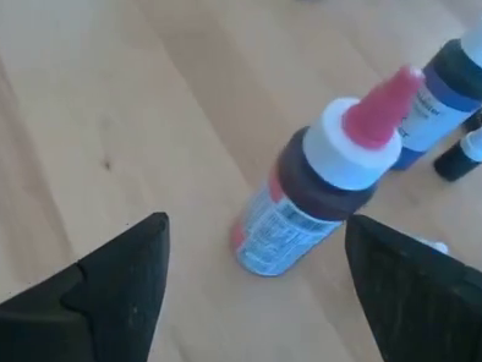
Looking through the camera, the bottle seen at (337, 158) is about 4.7 in away.
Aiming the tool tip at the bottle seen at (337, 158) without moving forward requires 0.9 in right and 0.7 in up.
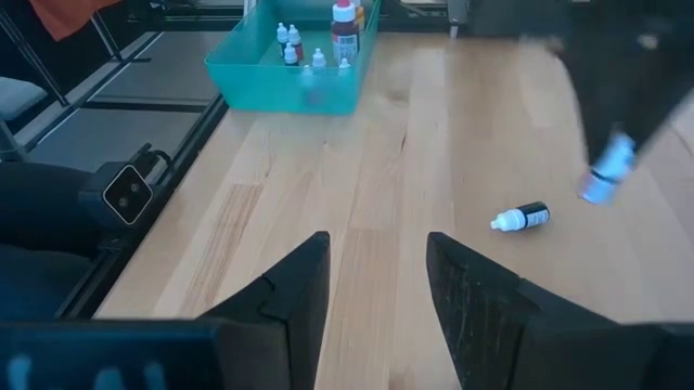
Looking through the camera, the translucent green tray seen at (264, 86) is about 16.5 in away.
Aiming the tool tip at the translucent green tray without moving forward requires 4.3 in left and 1.1 in up.
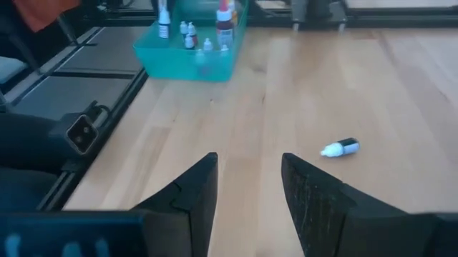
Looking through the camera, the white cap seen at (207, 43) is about 18.1 in away.
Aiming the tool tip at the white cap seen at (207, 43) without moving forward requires 2.0 in left and 1.9 in up.
